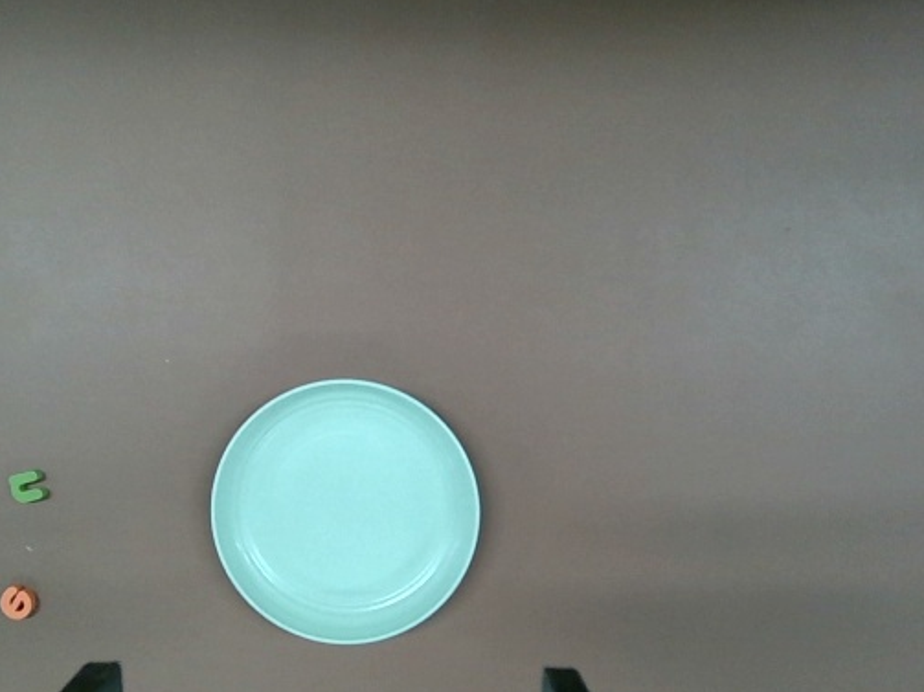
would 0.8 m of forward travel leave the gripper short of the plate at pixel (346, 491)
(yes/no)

no

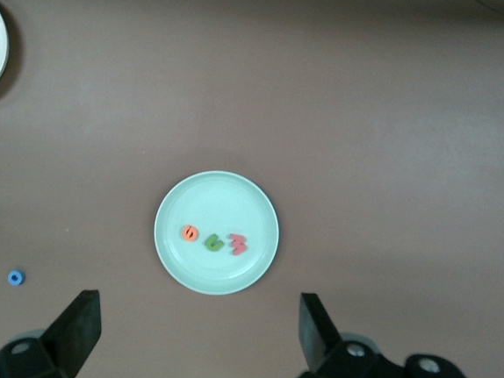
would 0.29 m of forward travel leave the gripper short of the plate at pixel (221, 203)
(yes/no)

yes

